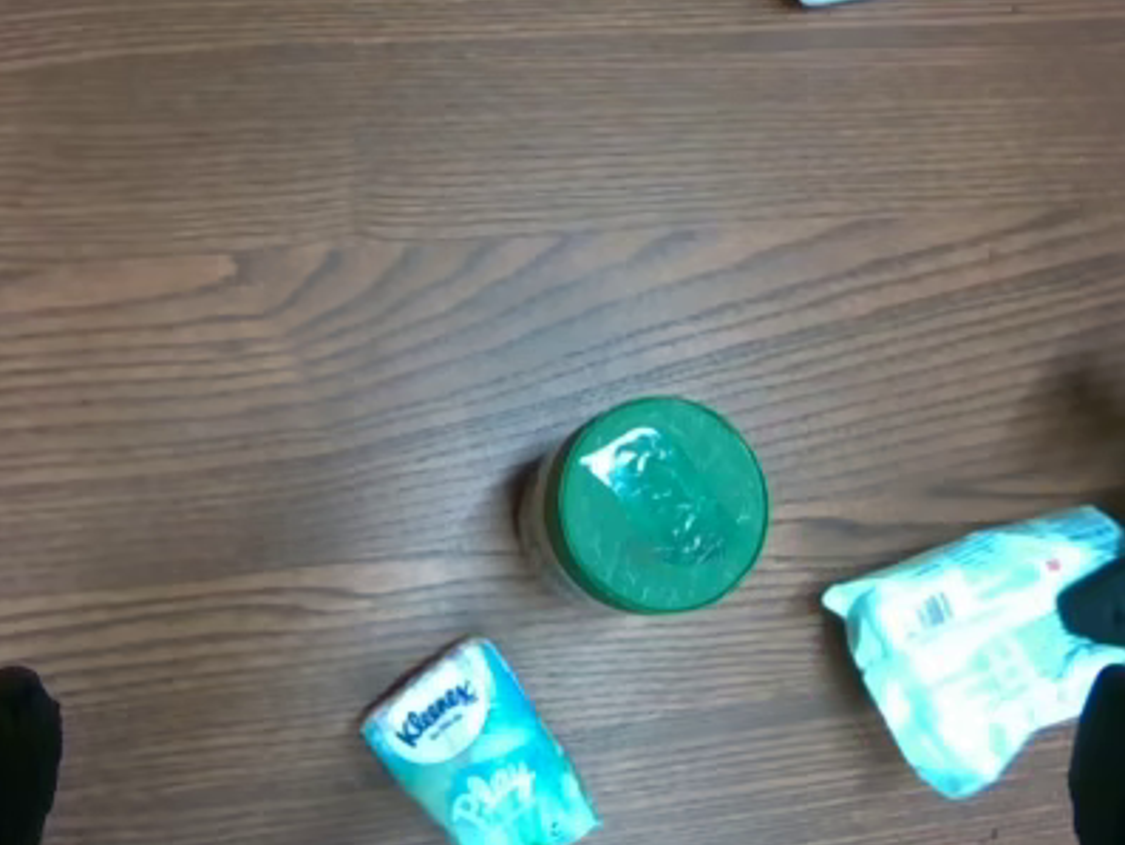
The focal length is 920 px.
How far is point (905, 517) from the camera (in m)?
0.375
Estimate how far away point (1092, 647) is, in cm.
33.8
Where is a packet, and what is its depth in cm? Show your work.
Pixel: (463, 744)
Edges: (426, 808), (545, 726)
Apparent size = √((545 - 426)² + (808 - 726)²) = 145 px
True size ≈ 4.6 cm
Depth = focal length × true size / apparent size = 920 × 4.6 / 145 = 29.2 cm
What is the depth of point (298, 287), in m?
0.357
